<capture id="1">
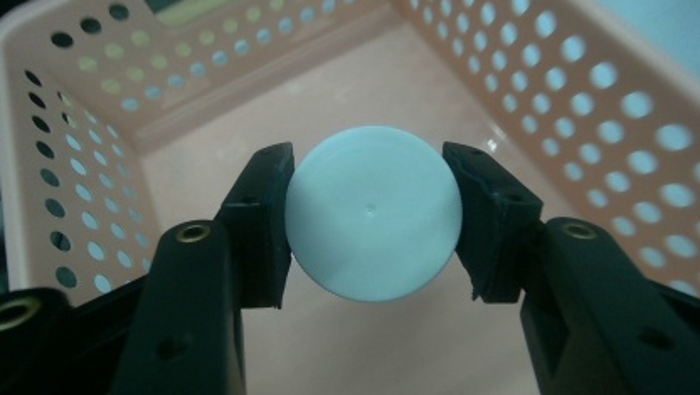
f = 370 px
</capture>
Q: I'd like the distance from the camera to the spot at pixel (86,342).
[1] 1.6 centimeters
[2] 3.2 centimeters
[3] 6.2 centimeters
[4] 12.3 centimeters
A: 3
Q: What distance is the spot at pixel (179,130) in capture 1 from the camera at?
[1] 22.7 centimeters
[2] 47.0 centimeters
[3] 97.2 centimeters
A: 1
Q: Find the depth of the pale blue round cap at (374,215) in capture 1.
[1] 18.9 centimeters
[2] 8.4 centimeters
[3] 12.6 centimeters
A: 2
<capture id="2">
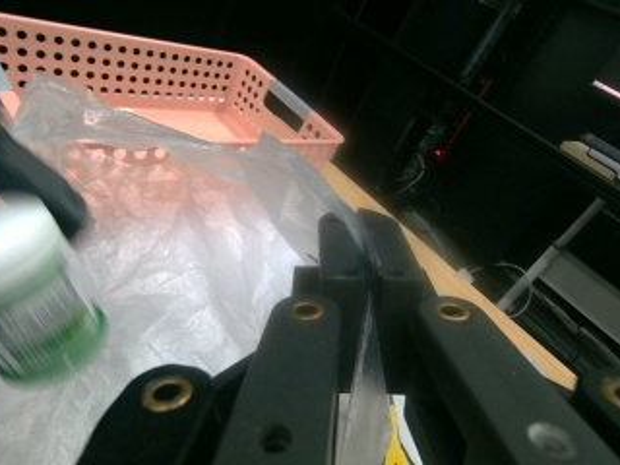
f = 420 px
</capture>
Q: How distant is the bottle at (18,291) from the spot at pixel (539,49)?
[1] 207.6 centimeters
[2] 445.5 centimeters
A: 1
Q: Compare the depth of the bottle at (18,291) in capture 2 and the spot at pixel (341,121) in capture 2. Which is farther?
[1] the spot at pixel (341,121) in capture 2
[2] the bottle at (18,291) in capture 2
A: 1
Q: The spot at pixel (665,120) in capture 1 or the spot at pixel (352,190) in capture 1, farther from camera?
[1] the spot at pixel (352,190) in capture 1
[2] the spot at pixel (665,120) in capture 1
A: 2
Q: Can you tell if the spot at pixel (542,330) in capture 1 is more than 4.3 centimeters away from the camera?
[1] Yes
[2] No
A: 1
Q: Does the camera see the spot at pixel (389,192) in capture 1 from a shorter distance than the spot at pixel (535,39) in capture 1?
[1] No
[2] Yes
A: 2
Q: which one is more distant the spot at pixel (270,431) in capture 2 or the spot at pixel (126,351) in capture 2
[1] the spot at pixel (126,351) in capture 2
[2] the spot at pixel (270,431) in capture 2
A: 1
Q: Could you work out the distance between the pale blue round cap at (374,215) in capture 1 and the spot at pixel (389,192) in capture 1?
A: 0.7 centimeters
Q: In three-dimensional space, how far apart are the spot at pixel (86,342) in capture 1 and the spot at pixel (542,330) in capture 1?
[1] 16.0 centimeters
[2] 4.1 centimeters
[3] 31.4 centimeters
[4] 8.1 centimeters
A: 4
